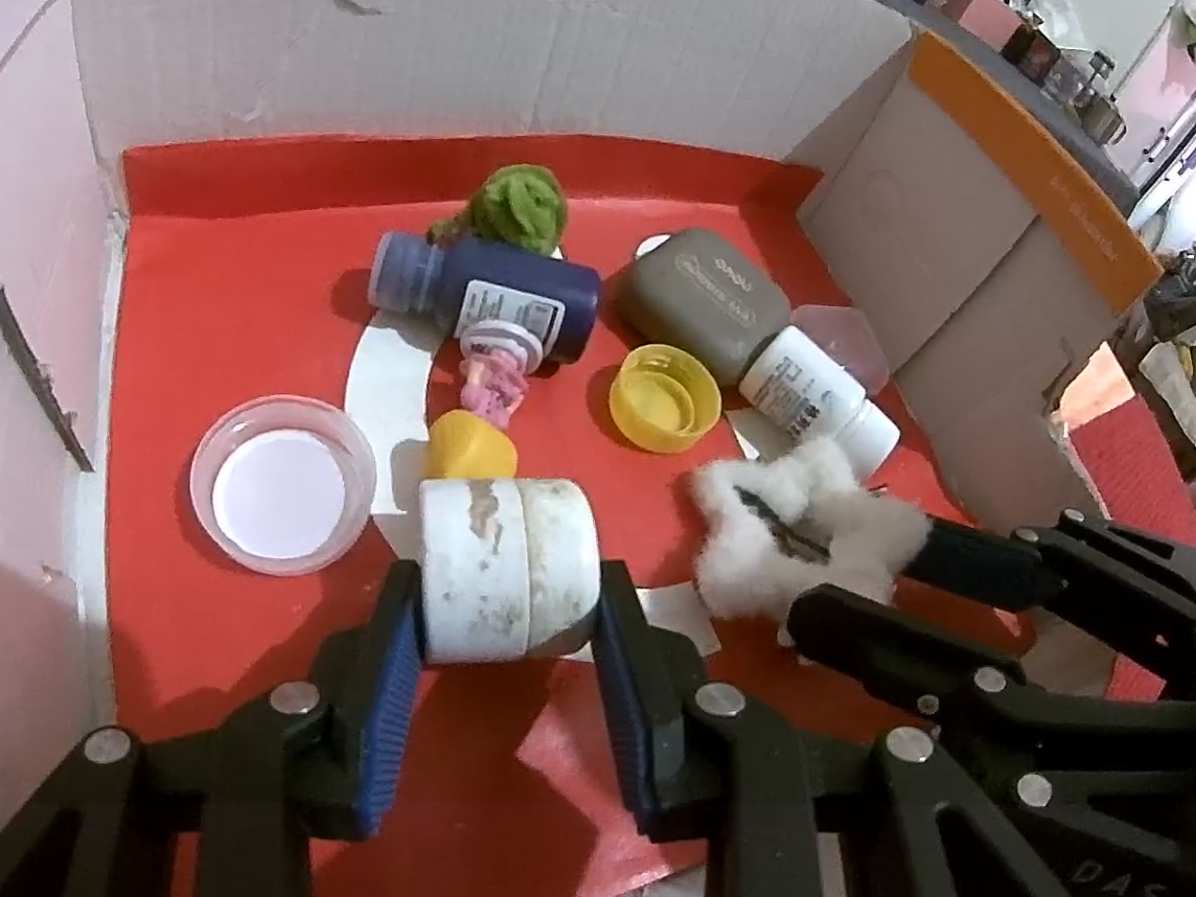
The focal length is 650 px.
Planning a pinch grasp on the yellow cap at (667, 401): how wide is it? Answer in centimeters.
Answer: 3.0 cm
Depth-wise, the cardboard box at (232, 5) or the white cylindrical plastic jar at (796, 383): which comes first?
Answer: the cardboard box
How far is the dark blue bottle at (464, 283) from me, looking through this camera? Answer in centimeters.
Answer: 15.6 cm
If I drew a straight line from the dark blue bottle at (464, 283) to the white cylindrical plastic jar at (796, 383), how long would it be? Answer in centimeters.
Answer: 9.4 cm
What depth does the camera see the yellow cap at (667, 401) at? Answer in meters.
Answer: 0.175 m
